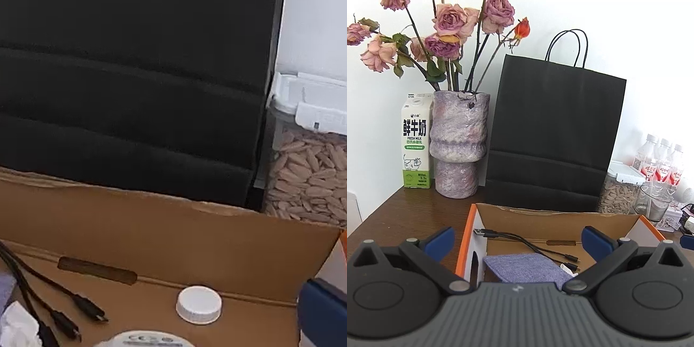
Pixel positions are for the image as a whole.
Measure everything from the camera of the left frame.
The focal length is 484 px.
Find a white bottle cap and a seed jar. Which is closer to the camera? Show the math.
White bottle cap: pixel (198, 303), depth ≈ 31.2 cm
Seed jar: pixel (326, 166), depth ≈ 36.8 cm
Comparison: 31.2 < 36.8
Closer: white bottle cap
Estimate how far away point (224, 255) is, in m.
0.322
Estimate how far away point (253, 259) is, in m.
0.319
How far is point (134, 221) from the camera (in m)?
0.326
